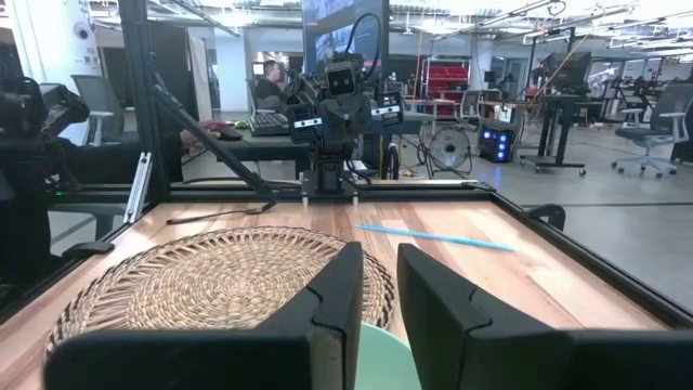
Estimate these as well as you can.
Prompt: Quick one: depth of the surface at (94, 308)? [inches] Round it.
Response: I'd say 14 inches.

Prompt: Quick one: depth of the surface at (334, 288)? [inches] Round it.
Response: I'd say 3 inches.

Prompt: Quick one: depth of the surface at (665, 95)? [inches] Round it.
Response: I'd say 183 inches.

